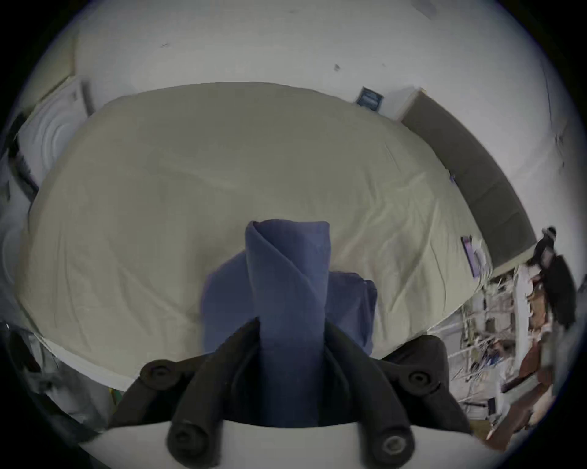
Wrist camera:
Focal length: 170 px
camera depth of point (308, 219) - 0.301 metres.
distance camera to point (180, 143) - 0.314 metres.
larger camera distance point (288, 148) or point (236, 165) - Point (288, 148).
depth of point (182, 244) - 0.225 metres.
